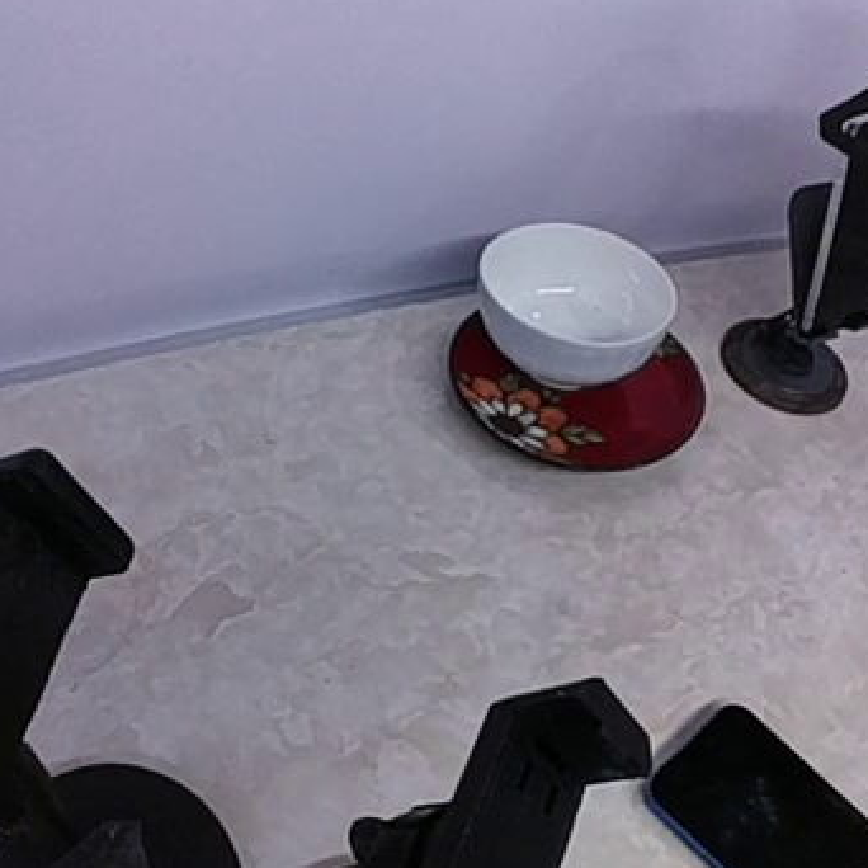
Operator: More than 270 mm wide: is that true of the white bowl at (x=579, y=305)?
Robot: no
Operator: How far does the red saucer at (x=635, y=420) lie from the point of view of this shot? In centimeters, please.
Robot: approximately 54.3 cm
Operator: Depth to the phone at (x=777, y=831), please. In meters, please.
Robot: approximately 0.370 m
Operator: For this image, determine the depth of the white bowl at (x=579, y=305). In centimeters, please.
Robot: approximately 56.6 cm
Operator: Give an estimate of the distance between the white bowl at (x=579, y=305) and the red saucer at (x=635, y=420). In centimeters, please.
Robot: approximately 8.3 cm
